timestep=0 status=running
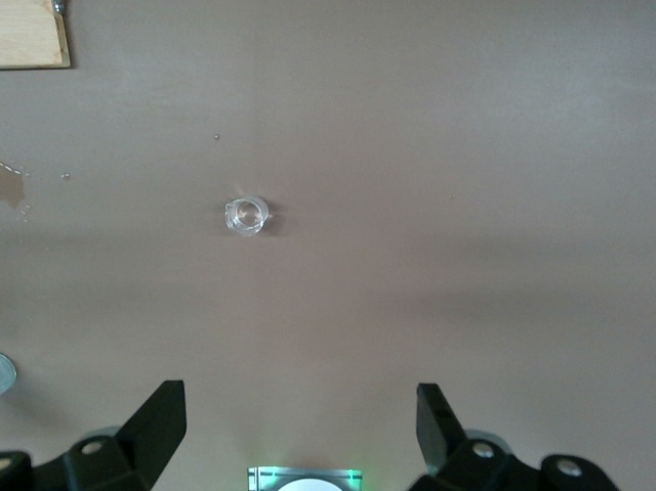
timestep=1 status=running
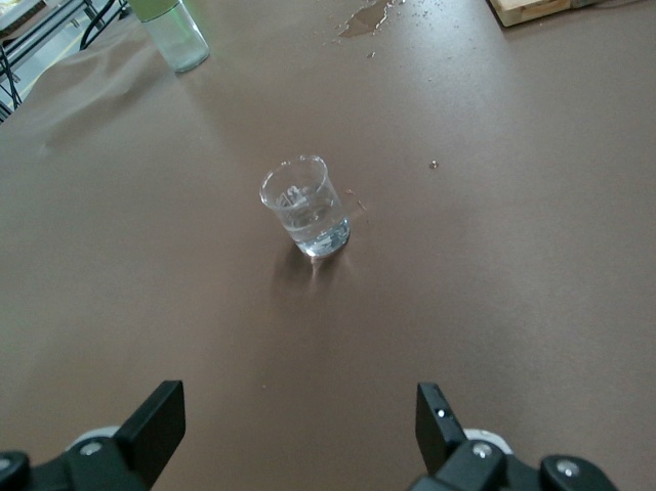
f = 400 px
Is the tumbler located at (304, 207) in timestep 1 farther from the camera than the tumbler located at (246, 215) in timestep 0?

No

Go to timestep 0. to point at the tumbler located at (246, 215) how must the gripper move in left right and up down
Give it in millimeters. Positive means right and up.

[-103, +58]

